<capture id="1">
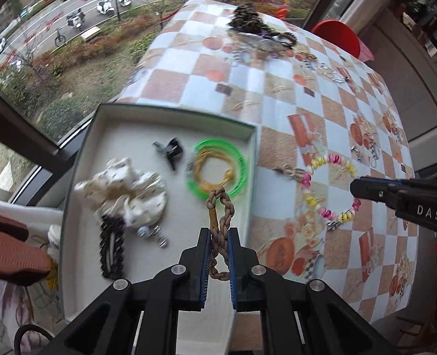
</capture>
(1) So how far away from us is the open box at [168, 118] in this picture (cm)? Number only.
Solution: 23.2
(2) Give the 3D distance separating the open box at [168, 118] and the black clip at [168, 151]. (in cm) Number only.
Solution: 5.0
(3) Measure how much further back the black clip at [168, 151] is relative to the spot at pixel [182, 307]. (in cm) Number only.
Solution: 15.5
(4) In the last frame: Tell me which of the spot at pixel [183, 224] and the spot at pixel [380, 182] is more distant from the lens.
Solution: spot at pixel [183, 224]
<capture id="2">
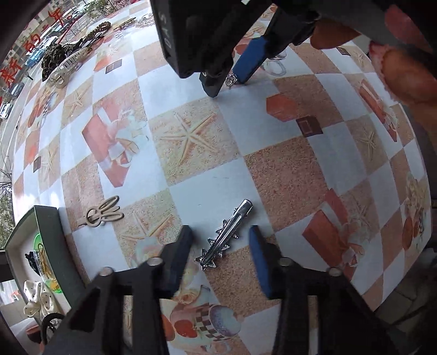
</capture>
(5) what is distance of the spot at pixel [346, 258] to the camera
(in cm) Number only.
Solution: 12.4
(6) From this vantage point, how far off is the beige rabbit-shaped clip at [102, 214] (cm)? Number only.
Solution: 12.4
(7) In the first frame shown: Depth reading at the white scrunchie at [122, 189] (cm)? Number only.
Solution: 18.8
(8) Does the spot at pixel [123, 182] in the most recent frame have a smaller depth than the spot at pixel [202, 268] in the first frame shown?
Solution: No
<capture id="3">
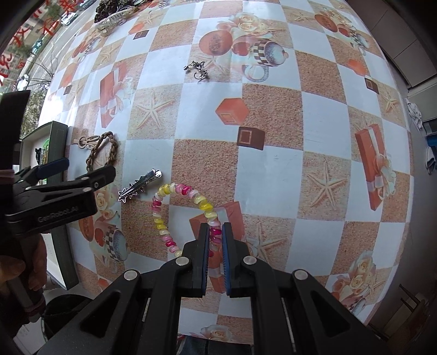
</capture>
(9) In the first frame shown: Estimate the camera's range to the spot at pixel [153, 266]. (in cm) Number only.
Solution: 19.2
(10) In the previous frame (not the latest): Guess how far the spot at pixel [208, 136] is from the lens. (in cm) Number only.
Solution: 13.6
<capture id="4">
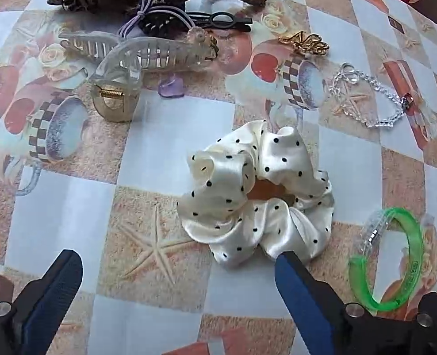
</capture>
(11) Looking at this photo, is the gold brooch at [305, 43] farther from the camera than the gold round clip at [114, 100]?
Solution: Yes
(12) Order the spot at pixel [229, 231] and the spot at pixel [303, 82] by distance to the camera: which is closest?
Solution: spot at pixel [229, 231]
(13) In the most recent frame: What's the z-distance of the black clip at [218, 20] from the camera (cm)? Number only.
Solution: 18.9
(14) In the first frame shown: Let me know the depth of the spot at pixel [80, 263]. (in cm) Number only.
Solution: 17.5
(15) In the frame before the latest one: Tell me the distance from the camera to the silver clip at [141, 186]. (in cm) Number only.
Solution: 16.6
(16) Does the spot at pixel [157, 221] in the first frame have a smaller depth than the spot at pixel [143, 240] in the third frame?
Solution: No
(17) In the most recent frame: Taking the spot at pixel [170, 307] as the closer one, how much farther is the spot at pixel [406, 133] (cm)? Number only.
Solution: 6.7
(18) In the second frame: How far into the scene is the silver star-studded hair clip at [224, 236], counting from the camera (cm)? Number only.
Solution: 12.0
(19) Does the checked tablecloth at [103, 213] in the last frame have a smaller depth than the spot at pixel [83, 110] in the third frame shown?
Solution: Yes
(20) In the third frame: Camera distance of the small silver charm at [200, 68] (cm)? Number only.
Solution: 15.4
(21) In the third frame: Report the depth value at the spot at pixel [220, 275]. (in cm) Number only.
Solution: 16.3
